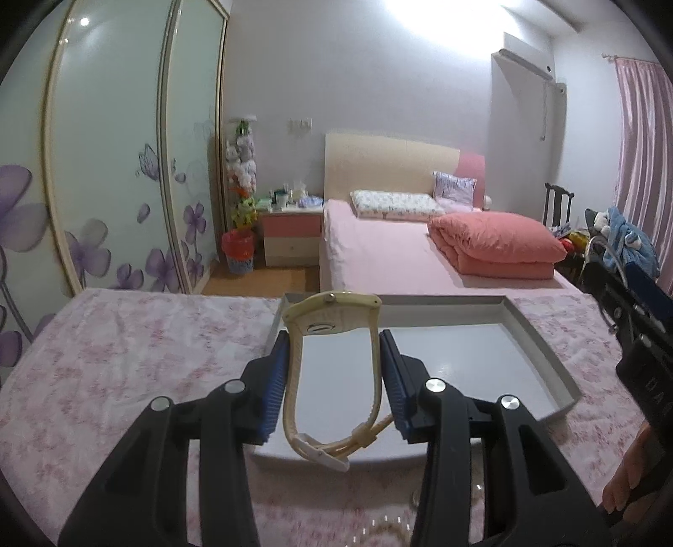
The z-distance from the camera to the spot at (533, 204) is 2.2 metres.
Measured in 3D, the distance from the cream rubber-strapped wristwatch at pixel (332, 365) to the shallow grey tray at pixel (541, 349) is 0.3 metres.
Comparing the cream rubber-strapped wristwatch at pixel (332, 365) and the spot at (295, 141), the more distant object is the spot at (295, 141).
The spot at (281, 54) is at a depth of 1.5 metres.
